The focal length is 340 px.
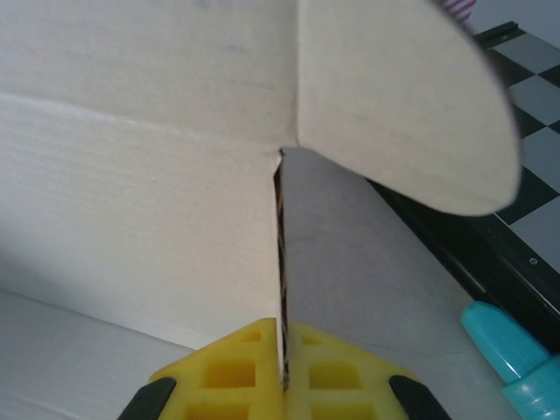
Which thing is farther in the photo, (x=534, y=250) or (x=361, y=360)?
(x=534, y=250)

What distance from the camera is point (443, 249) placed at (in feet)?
0.678

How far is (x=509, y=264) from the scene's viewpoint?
16.6cm

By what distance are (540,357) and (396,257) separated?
83 millimetres

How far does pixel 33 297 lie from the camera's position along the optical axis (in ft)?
0.657

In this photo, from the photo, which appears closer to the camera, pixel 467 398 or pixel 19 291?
pixel 467 398

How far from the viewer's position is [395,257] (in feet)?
0.698

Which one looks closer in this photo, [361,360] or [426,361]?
[361,360]

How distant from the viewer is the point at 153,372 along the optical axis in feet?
0.589

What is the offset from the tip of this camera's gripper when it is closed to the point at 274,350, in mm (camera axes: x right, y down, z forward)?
(-2, -5, -19)

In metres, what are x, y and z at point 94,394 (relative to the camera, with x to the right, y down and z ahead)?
(-0.093, 0.094, 0.174)

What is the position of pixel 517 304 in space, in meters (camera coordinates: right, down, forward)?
(0.120, 0.046, 0.169)

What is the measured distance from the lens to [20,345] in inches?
7.44

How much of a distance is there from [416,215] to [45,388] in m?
0.230

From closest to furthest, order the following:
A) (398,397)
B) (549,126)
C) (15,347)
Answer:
(398,397) → (15,347) → (549,126)

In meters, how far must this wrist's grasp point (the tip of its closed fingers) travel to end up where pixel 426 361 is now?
0.124

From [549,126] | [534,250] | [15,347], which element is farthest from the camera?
[549,126]

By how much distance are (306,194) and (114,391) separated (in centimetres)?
16.2

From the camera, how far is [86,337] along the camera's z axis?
190mm

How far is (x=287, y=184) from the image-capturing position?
0.815ft

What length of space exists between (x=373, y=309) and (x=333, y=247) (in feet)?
0.145

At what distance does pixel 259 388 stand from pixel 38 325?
19.2 centimetres

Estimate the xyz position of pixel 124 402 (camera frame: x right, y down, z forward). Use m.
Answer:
(-0.076, 0.096, 0.172)

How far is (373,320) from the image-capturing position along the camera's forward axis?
7.53 inches

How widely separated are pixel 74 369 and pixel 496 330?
21.6 cm

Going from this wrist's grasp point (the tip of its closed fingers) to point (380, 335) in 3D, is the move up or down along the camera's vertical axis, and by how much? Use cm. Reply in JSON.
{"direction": "down", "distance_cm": 3.3}

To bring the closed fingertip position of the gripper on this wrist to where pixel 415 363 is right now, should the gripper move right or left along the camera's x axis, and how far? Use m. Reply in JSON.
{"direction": "right", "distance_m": 0.071}
